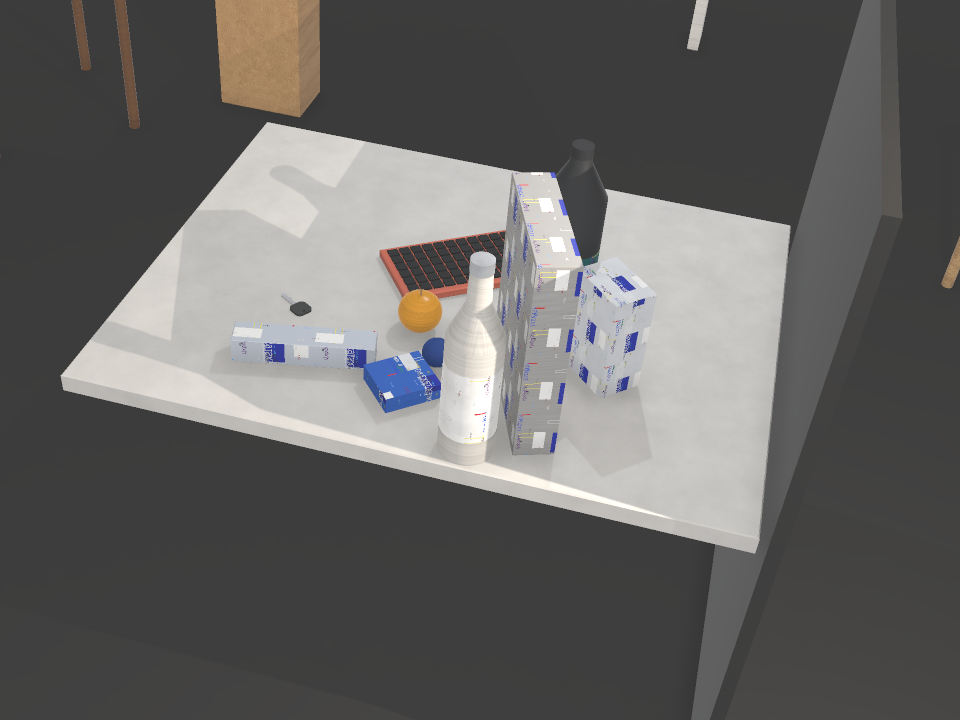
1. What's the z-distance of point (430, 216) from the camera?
2.02 m
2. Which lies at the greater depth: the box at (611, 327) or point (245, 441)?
point (245, 441)
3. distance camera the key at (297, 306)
1.80 m
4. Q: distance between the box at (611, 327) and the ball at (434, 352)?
0.25 m
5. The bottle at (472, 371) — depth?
1.48 m
